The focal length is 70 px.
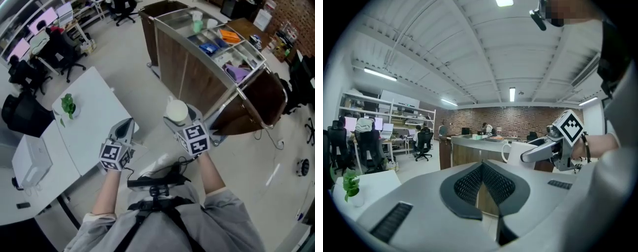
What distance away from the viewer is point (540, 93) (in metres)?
2.668

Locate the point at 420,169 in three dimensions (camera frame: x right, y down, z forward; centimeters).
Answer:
(-161.7, 119.7, 147.4)

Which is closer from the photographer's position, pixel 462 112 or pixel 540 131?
pixel 540 131

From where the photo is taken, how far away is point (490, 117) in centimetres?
406.9

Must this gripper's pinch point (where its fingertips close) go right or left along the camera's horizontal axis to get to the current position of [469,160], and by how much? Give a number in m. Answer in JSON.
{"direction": "left", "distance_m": 0.125}

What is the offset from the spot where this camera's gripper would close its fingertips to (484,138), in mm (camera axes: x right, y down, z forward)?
(36, 114, 805)

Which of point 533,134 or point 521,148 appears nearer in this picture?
point 521,148

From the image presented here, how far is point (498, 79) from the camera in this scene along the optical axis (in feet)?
7.630

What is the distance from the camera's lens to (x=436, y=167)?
5.873ft

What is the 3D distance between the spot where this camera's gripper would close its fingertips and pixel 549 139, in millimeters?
188

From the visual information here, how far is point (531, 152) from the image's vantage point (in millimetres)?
149

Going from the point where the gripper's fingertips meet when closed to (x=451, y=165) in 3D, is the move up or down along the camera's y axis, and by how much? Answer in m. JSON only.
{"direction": "down", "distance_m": 0.439}

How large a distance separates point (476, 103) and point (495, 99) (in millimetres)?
1163

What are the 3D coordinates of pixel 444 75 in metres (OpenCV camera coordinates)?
(-1.211, -1.599, 2.023)

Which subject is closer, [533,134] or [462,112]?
[533,134]

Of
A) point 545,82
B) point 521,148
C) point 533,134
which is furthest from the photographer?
point 533,134

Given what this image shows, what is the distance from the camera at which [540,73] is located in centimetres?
164.7

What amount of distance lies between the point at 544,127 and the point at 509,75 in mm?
3034

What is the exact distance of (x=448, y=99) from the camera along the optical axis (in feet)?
13.732

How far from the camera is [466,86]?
9.278 ft

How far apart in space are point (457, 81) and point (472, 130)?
8.982ft

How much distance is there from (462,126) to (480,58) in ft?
12.319

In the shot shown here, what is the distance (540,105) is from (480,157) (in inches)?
163.62

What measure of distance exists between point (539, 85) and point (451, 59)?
3.021m

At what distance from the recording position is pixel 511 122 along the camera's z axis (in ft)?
12.043

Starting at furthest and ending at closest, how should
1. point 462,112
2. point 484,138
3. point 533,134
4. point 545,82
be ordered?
point 462,112, point 533,134, point 545,82, point 484,138

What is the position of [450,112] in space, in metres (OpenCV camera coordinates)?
(-2.221, -0.841, 5.110)
